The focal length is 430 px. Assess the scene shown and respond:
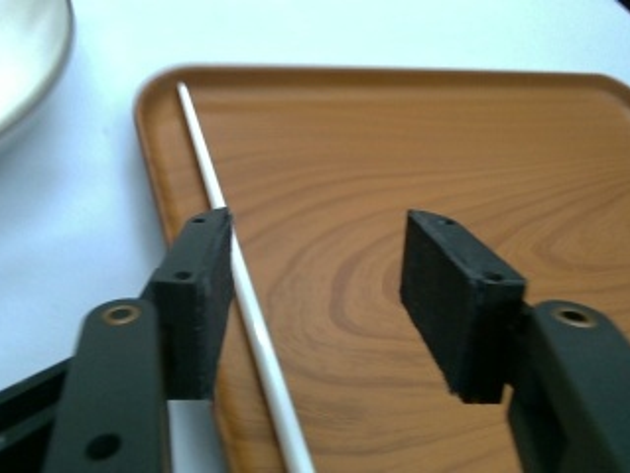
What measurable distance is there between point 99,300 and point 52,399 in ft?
0.242

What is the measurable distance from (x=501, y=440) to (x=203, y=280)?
0.134 m

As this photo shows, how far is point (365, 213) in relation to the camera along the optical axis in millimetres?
189

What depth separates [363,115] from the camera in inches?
8.94

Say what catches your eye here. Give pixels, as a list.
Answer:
- chopstick (239,267)

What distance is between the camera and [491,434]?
15.6cm

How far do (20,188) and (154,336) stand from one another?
0.115m

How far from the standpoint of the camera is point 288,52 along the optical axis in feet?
0.794

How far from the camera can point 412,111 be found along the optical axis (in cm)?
24.5

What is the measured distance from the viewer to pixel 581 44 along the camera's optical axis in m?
0.410

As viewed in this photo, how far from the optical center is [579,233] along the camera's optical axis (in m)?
0.240

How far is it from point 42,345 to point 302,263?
9.0 centimetres

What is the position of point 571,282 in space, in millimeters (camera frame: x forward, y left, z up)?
(216, -122, -22)

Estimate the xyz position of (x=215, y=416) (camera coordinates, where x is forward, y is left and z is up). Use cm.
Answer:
(11.5, 2.7, -4.9)

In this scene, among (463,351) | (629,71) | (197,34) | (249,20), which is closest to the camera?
(463,351)

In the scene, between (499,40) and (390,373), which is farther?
(499,40)

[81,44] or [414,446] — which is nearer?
[414,446]

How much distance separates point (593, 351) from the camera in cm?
6.5
